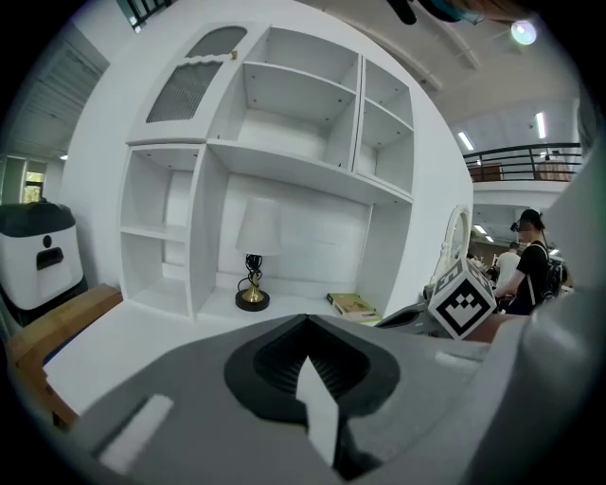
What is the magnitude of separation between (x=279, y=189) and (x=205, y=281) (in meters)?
0.46

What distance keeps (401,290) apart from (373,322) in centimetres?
55.9

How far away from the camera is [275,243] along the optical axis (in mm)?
449

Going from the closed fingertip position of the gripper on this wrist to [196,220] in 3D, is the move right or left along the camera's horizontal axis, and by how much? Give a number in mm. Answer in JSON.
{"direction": "left", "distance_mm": 299}

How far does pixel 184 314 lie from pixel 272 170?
0.55m

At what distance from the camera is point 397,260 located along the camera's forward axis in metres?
0.51

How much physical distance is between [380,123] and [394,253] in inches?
21.37

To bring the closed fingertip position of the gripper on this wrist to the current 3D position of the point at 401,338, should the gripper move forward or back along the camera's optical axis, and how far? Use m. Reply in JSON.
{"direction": "back", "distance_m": 0.054}

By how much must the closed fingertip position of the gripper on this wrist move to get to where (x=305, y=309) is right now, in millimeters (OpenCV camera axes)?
(-6, 209, 439)

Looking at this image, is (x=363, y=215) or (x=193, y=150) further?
(x=363, y=215)

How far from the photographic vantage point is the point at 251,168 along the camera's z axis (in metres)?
0.45

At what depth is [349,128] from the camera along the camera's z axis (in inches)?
14.78

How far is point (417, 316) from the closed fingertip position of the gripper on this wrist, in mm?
191

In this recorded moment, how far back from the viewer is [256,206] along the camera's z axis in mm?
409

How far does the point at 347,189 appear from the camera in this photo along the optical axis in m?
0.52

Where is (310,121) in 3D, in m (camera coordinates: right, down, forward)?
(0.024, -0.561, 0.532)

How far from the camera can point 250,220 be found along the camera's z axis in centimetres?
41.1

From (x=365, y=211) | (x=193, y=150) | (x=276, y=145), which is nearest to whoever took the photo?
(x=193, y=150)

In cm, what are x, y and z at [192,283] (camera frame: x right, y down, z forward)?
(-31.9, 11.2, 33.8)

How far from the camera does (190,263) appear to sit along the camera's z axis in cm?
32.4

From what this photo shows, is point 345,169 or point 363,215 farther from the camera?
point 363,215

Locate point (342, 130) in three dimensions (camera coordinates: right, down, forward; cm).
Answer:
(13.5, -41.3, 42.5)

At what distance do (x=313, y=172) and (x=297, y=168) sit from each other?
2.04 inches

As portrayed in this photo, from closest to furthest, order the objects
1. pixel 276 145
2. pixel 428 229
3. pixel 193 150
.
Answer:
pixel 193 150 → pixel 276 145 → pixel 428 229

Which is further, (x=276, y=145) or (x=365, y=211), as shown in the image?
(x=365, y=211)

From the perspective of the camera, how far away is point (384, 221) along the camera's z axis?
589mm

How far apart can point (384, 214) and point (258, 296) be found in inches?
24.97
